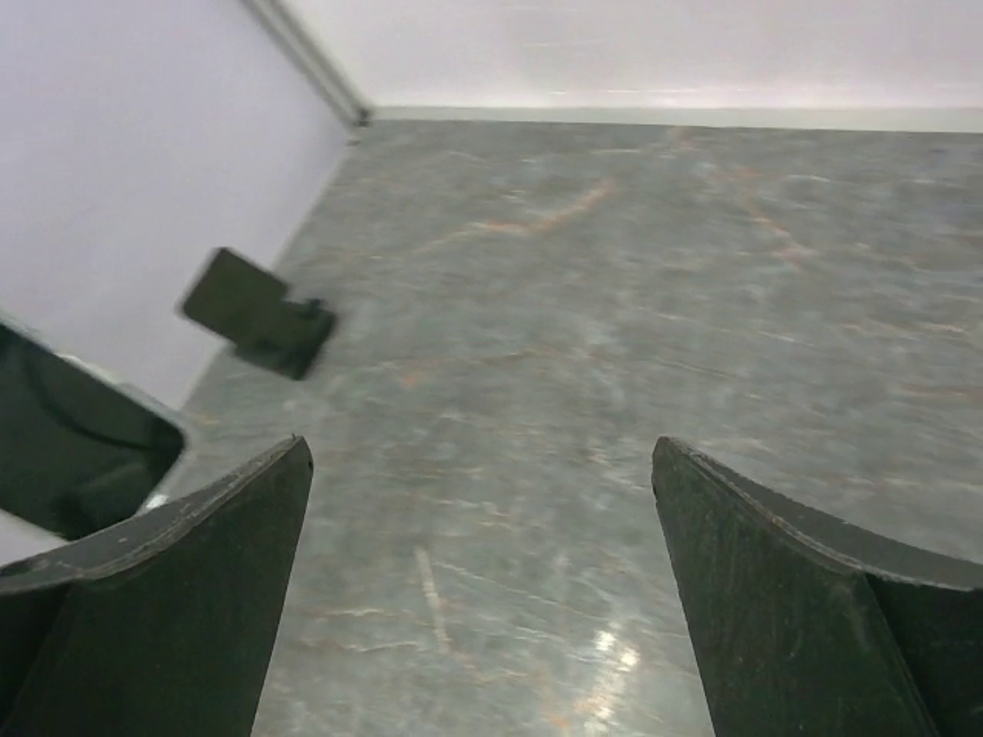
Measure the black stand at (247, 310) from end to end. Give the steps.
Real span ≈ 11.3 cm
Endpoints: (196, 282), (318, 350)
Apparent span = √((318 − 196)² + (350 − 282)²) = 140 px
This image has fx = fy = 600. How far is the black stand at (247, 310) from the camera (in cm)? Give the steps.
Depth = focal length × real span / apparent span = 600 × 11.3 / 140 = 48.4 cm
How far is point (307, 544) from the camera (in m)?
0.445
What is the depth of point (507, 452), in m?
0.401
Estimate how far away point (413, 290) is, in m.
0.518
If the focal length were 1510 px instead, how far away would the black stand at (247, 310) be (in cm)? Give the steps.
Depth = focal length × real span / apparent span = 1510 × 11.3 / 140 = 121.9 cm
